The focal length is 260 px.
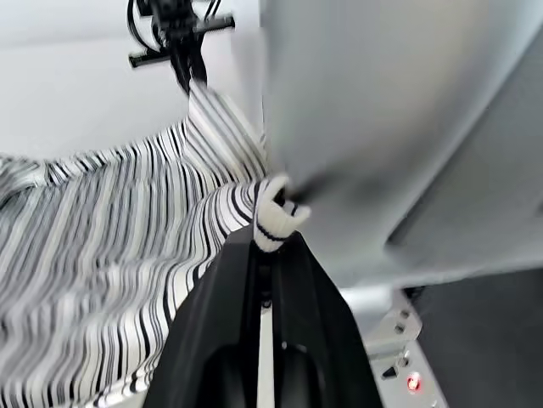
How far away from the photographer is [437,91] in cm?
9.2

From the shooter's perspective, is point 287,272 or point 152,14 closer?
point 287,272

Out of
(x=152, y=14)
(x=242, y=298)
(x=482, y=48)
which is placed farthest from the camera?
(x=152, y=14)

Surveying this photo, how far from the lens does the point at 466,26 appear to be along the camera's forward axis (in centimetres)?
7.9

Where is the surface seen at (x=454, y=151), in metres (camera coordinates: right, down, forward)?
(0.076, -0.028, 0.107)

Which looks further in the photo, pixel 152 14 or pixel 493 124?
pixel 152 14

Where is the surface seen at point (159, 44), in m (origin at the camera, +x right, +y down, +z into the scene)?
(-0.128, -0.197, 0.292)

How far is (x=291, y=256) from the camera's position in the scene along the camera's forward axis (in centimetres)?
6.9

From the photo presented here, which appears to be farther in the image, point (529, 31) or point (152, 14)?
point (152, 14)

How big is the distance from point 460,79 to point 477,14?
0.019 metres

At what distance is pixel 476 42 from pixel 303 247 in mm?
87

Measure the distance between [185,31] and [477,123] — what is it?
0.304m

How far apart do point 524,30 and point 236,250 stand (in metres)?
0.107

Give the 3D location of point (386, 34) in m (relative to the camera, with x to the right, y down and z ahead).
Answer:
(0.037, -0.059, 0.083)

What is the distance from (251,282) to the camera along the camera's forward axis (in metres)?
0.063

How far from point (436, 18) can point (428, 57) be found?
0.036 feet

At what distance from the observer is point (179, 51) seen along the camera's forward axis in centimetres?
29.1

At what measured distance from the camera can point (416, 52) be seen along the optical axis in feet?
0.279

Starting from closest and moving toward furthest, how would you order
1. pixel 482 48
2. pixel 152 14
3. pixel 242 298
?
pixel 242 298
pixel 482 48
pixel 152 14

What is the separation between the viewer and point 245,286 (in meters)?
0.061

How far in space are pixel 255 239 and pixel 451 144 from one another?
0.303 feet

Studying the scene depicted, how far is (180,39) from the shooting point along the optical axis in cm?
28.6

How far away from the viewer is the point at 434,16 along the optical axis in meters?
0.078
